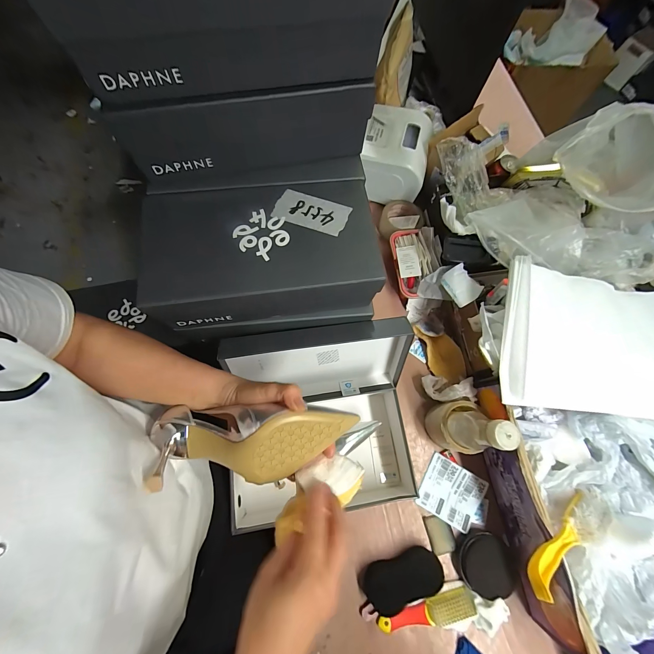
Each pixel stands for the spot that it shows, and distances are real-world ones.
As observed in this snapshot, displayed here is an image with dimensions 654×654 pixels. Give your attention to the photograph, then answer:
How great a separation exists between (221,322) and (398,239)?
0.449m

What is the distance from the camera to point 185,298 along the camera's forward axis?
33.5cm

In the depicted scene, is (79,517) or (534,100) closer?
(79,517)

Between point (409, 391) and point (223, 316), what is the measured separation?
0.397 m

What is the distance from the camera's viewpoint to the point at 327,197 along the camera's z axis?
15.57 inches

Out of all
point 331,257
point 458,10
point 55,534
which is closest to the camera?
point 55,534

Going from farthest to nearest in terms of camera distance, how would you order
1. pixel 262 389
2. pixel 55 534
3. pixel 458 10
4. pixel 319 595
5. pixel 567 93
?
pixel 567 93
pixel 458 10
pixel 262 389
pixel 319 595
pixel 55 534

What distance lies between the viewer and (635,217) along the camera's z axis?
543mm

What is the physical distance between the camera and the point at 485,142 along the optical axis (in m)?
0.642

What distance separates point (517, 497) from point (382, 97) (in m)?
0.867

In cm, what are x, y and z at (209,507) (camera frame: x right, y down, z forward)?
(-15.1, 23.2, 36.9)

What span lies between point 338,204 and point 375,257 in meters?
0.095

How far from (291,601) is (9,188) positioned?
2.118m

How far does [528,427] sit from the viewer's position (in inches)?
20.08

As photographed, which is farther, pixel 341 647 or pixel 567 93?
pixel 567 93

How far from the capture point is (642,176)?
0.517m

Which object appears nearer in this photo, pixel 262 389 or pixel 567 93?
pixel 262 389

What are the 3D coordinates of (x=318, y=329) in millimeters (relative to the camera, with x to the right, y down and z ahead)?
(-13, 4, 459)

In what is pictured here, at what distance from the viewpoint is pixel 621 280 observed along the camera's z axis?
0.519 meters

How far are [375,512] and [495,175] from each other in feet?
2.490

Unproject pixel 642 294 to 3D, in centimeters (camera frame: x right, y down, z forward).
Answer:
(58.1, -5.9, 53.0)

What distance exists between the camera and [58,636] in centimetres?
16.9

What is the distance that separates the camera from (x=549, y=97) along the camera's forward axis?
139.0cm
